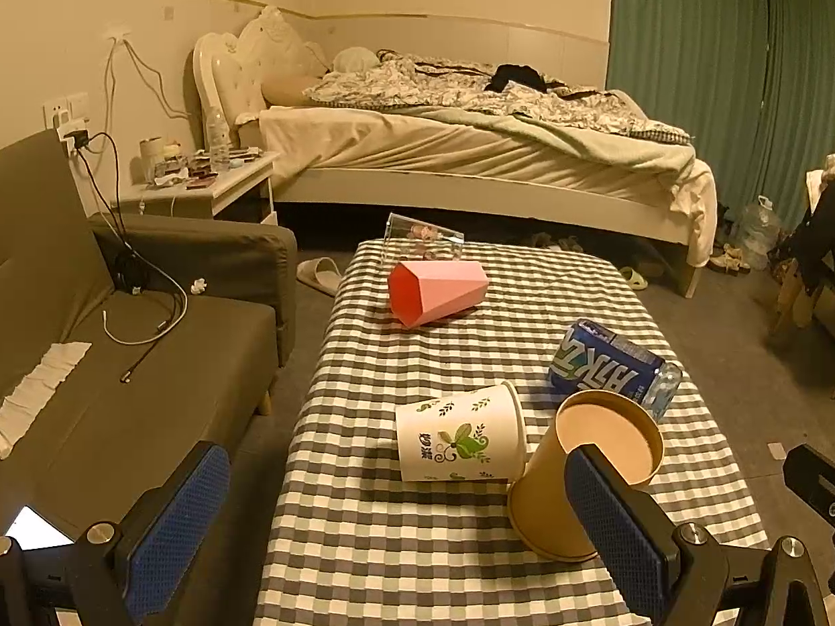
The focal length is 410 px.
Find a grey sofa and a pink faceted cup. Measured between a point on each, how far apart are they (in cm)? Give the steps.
Grey sofa: pixel (43, 340), depth ~ 64.8 cm
Pink faceted cup: pixel (438, 291), depth ~ 41.0 cm
Difference in the image plane ~ 80.6 cm
Depth difference = 64.8 - 41.0 = 23.8 cm
Straight-line distance = sqrt(difference in the image plane**2 + depth difference**2) = sqrt(80.6**2 + 23.8**2) = 84.0 cm
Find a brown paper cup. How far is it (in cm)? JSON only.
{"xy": [548, 498], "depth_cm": 22.0}
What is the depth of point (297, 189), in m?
1.489
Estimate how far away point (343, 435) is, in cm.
31.7
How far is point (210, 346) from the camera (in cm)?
72.2
